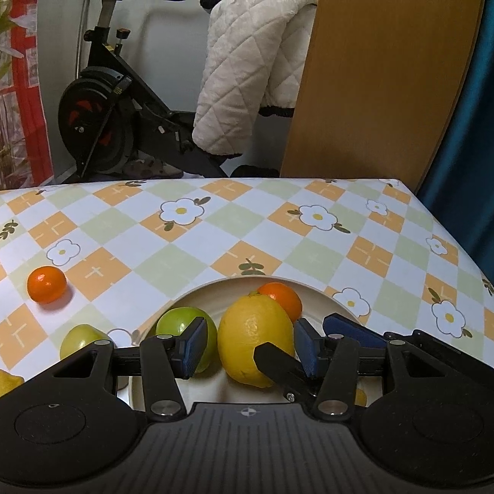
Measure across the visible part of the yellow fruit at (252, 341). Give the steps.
Physical span ≈ 5.9 cm
Edge pixels: (228, 374), (280, 306)
Apparent span = √((280 − 228)² + (374 − 306)²) = 86 px
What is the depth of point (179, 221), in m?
0.330
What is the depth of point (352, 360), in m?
0.084
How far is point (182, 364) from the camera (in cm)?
9.8
